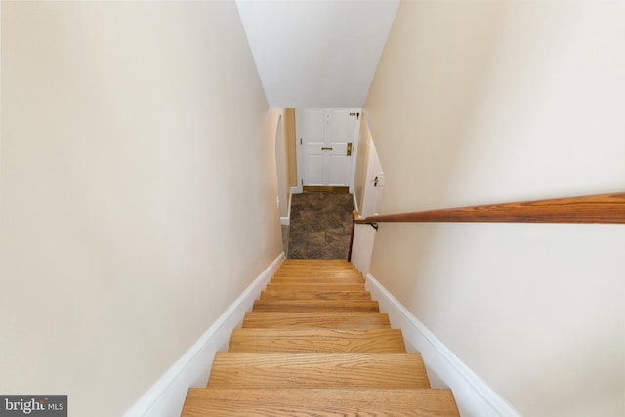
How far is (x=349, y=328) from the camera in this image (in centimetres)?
169

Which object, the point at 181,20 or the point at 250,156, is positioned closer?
the point at 181,20

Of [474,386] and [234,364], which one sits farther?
[234,364]

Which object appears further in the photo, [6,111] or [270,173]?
[270,173]

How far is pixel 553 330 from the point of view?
0.64 m

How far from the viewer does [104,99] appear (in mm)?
603

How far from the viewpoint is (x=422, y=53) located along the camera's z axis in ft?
4.56

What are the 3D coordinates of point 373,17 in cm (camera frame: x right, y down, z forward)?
(42, -131, 192)

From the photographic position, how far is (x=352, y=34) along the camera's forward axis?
2.10 metres

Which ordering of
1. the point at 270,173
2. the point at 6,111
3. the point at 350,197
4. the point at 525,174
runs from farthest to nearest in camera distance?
the point at 350,197
the point at 270,173
the point at 525,174
the point at 6,111

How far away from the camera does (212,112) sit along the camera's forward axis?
127 centimetres

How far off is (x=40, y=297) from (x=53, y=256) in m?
0.07

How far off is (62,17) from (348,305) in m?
2.05

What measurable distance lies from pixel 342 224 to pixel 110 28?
207 inches

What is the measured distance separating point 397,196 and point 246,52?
1.47 metres

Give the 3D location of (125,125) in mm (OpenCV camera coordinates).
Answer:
(-447, -198, 669)

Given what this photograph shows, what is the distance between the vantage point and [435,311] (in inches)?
46.4

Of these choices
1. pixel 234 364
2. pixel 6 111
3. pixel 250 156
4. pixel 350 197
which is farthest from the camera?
pixel 350 197

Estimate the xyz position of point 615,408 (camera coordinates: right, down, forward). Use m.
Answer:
(0.58, 0.38, 0.53)

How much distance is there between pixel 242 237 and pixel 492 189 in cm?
148

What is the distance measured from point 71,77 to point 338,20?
1924mm

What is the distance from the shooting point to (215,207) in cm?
131

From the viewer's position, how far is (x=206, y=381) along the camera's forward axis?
1.16m
